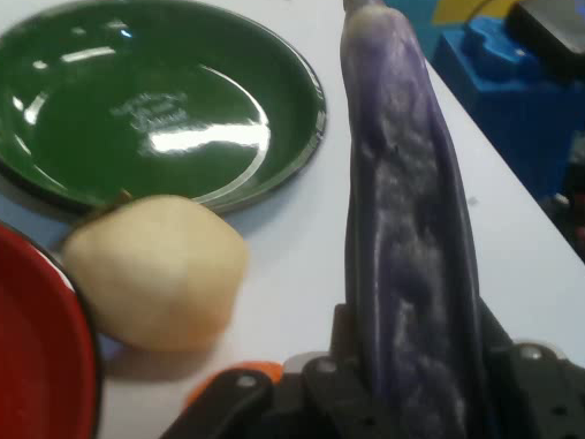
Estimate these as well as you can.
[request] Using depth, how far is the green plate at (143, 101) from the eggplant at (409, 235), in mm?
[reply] Approximately 351 mm
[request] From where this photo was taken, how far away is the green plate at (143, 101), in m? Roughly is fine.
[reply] Approximately 0.48 m
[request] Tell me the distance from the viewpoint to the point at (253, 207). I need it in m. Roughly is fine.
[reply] Approximately 0.44 m
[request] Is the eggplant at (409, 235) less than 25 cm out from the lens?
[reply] Yep
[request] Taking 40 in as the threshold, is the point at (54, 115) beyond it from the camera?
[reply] Nope
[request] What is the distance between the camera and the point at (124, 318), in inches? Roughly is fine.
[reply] Approximately 13 in
